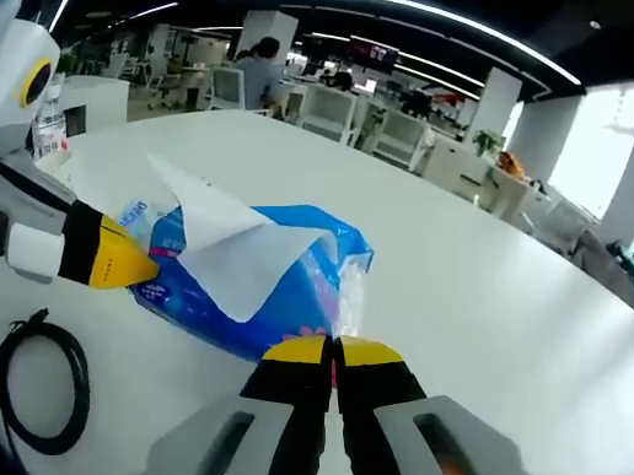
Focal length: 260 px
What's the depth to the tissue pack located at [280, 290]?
11.6 centimeters, roughly.
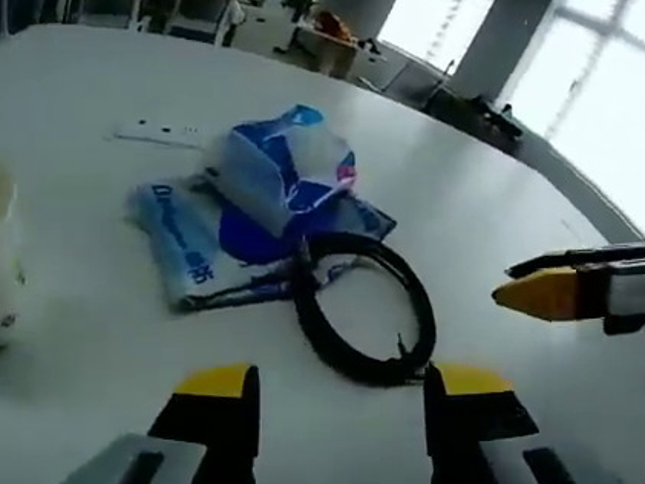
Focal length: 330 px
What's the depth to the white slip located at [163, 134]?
32.4 centimeters, roughly.
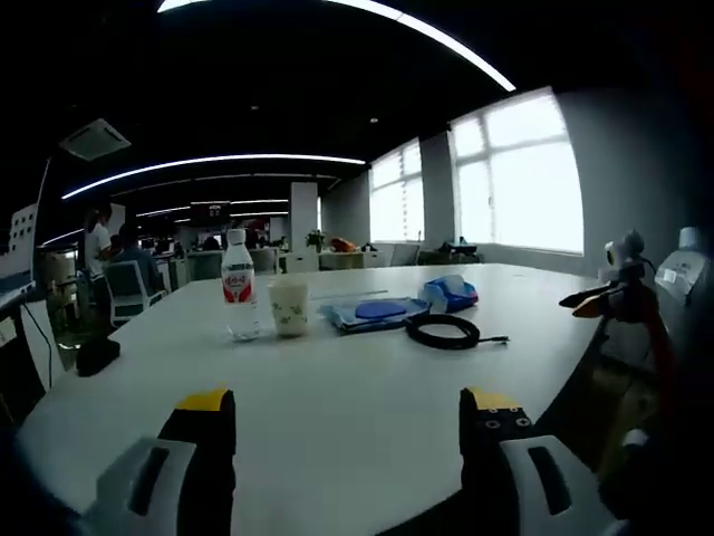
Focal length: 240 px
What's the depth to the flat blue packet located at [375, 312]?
45.9 centimeters, roughly.
